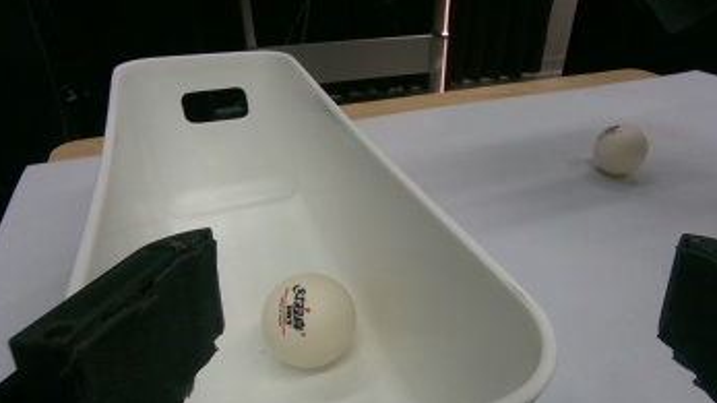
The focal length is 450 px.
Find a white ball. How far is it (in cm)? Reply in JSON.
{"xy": [308, 313], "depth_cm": 18.1}
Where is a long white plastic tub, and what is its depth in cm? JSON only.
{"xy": [275, 176], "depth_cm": 32.3}
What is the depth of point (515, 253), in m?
0.281
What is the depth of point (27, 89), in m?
1.030
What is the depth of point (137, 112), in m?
0.260
